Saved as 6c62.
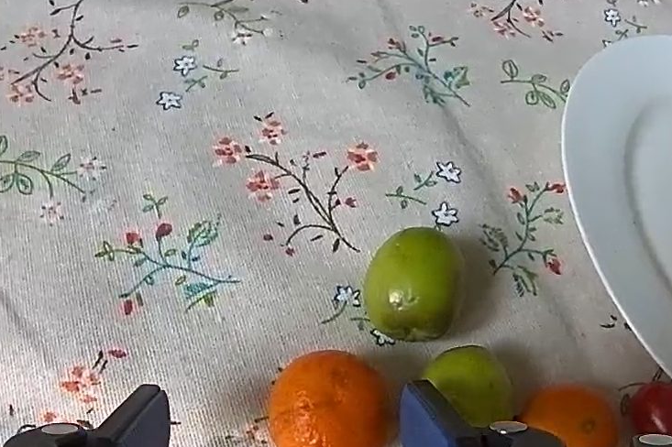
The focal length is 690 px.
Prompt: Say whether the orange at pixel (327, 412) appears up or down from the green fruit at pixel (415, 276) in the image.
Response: down

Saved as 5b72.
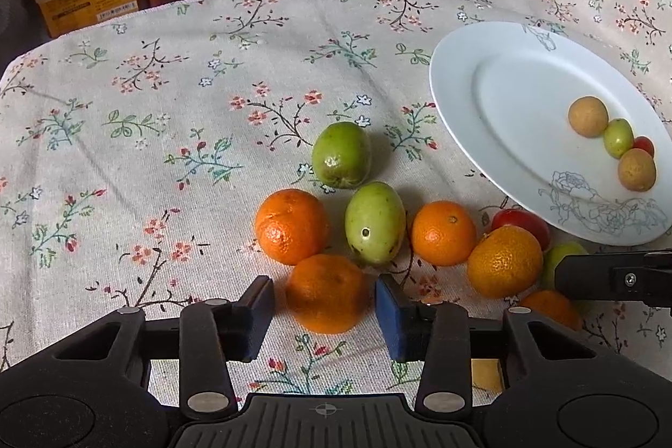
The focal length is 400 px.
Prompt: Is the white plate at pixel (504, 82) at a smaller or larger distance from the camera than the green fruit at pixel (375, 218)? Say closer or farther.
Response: farther

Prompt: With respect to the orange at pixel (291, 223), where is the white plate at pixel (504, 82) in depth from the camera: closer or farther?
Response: farther

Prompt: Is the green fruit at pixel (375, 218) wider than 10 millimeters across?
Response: yes

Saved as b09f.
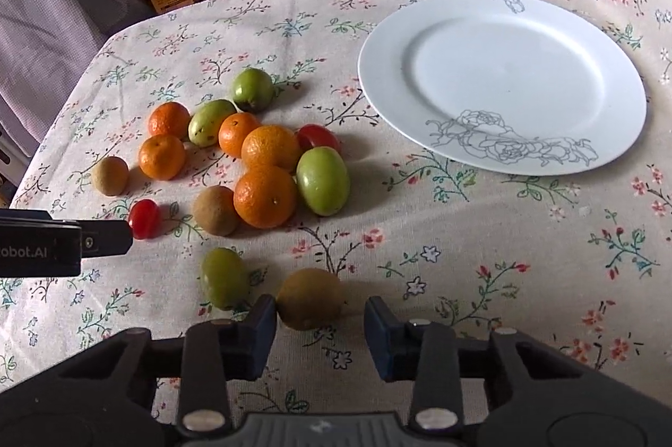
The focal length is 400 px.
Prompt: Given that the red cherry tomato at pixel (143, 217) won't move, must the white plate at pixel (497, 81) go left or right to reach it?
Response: left

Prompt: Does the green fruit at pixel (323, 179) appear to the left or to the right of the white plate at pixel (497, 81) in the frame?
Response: left

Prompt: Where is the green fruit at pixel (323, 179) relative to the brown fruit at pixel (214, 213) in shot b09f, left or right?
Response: right

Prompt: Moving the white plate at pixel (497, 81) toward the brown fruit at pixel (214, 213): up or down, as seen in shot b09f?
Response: down

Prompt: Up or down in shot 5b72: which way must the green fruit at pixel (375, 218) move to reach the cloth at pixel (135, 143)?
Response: up

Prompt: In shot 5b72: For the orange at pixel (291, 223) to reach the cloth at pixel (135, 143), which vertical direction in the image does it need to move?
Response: up

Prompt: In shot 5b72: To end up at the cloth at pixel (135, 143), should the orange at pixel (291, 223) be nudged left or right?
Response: left

